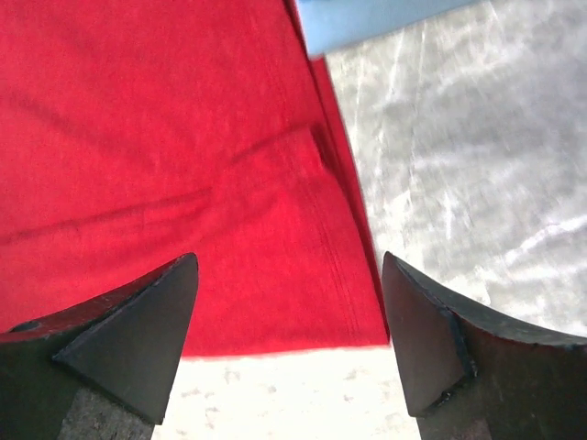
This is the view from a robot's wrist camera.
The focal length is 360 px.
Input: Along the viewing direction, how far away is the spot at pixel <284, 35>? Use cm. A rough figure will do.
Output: about 19cm
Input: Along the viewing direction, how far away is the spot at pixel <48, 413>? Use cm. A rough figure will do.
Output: about 7cm
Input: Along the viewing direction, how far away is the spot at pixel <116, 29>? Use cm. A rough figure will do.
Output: about 21cm
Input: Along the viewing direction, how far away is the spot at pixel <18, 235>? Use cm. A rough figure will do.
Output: about 29cm
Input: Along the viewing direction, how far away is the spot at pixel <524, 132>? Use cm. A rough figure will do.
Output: about 19cm
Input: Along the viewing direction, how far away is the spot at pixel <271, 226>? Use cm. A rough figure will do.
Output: about 24cm
